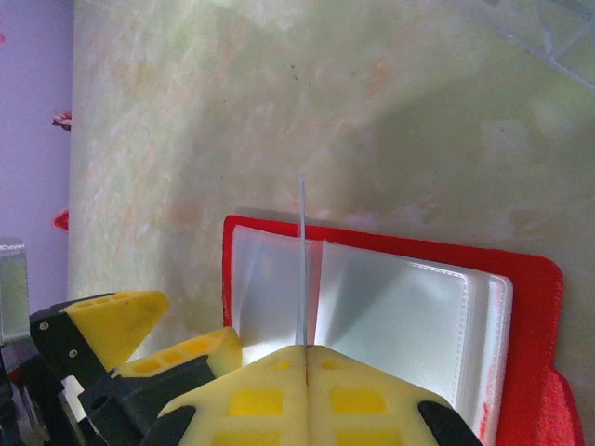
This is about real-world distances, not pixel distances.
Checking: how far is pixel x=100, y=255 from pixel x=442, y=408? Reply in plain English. Close to 16.9 inches.
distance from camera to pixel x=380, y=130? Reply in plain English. 5.6 inches from the camera.
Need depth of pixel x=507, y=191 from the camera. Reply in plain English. It's 4.3 inches away.
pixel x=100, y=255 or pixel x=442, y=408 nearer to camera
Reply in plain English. Should be pixel x=442, y=408.
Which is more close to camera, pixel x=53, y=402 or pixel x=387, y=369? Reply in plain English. Looks like pixel x=387, y=369.
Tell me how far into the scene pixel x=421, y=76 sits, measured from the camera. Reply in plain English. About 5.1 inches.
